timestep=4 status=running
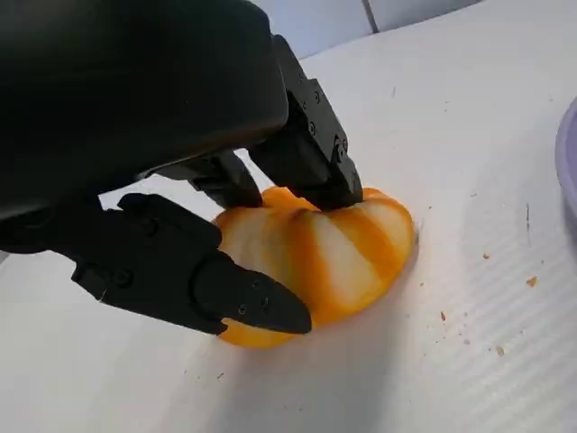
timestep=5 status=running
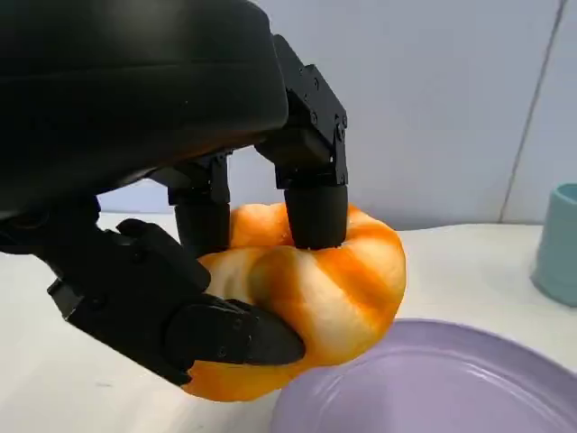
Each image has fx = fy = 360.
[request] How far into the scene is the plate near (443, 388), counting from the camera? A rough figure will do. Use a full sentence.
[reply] In camera coordinates, the plate near (443, 388) has a depth of 23 cm.
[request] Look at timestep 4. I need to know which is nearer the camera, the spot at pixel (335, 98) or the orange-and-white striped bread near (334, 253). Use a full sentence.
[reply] Out of the spot at pixel (335, 98) and the orange-and-white striped bread near (334, 253), closest to the camera is the orange-and-white striped bread near (334, 253).
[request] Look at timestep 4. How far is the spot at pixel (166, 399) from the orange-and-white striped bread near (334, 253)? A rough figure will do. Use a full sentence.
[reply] The spot at pixel (166, 399) and the orange-and-white striped bread near (334, 253) are 11 cm apart.
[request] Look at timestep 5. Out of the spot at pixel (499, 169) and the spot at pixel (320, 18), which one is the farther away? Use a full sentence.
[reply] Comparing the spot at pixel (499, 169) with the spot at pixel (320, 18), the object at greater depth is the spot at pixel (499, 169).
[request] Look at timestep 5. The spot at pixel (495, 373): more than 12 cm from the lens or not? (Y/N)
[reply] Y
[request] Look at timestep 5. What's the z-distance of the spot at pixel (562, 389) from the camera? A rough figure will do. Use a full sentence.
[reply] In camera coordinates, the spot at pixel (562, 389) has a depth of 21 cm.
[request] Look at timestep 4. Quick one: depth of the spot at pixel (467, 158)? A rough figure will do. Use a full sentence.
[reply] Relative to the camera, the spot at pixel (467, 158) sits at a depth of 19 cm.
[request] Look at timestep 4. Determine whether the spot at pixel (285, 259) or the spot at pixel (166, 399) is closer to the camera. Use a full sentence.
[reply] The nearer to the camera, of the spot at pixel (285, 259) and the spot at pixel (166, 399), is the spot at pixel (285, 259).
